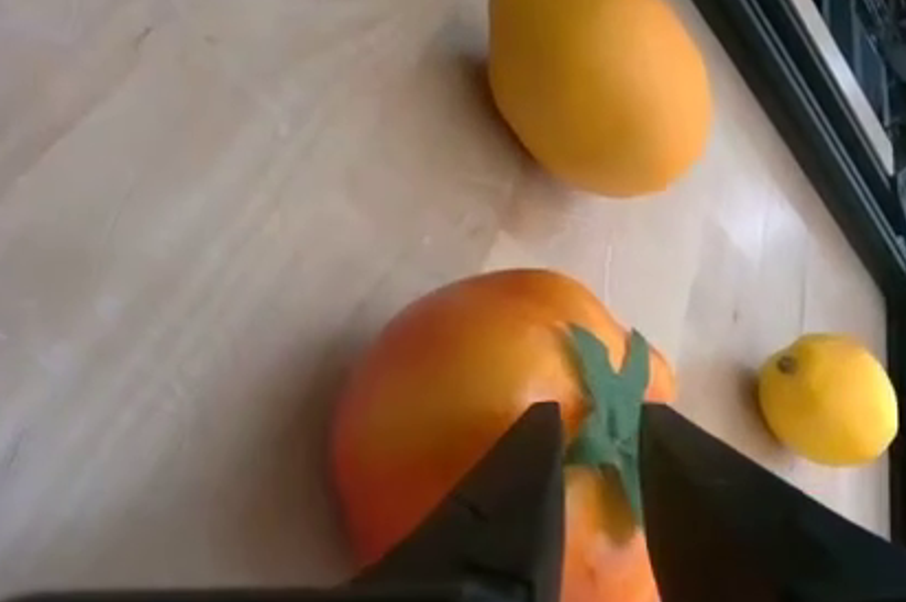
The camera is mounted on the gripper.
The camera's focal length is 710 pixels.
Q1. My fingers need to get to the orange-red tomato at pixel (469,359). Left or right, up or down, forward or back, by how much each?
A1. 2.1cm left, then 0.6cm up, then 1.4cm forward

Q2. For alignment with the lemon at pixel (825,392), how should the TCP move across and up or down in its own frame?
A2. 10.4cm right, then 7.3cm down

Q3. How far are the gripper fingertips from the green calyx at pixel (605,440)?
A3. approx. 1.2cm

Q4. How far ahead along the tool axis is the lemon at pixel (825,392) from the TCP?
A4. approx. 15.4cm

